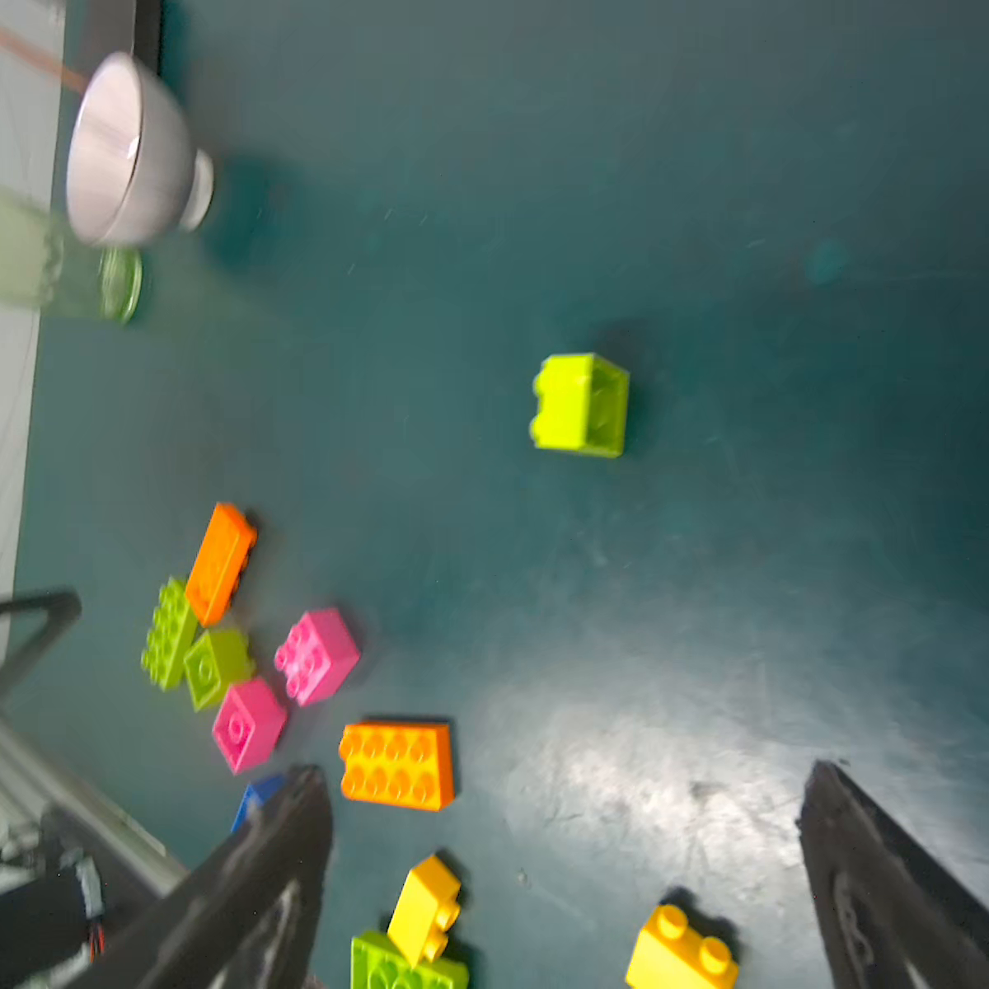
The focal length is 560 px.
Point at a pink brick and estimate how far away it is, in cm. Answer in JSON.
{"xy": [318, 657], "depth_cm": 28.4}
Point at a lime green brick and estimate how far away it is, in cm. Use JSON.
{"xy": [219, 664], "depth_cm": 33.0}
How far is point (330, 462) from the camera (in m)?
0.321
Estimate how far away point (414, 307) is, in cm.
29.6
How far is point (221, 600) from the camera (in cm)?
35.6
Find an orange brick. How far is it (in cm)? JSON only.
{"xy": [395, 756], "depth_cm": 26.2}
